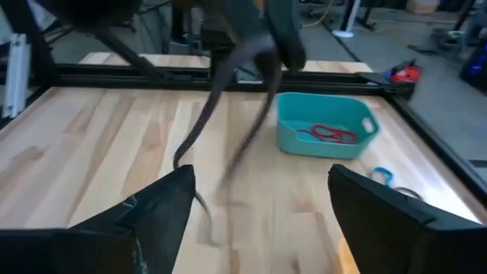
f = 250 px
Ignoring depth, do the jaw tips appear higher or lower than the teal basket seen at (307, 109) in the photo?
In the photo, the jaw tips appear lower than the teal basket seen at (307, 109).

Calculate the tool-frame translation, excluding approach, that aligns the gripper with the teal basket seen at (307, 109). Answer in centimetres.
You'd move 10.5cm right and 5.9cm down.

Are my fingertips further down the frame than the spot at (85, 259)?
No.

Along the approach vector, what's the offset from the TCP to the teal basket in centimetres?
33.6cm from the fingertips.

